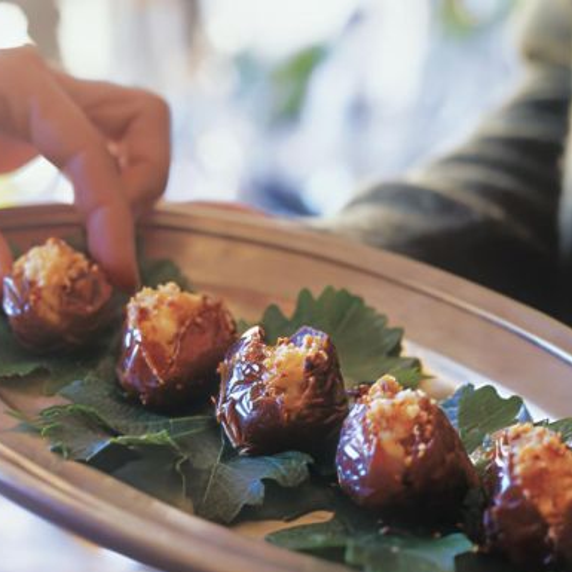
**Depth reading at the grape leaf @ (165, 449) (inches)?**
16.7 in.

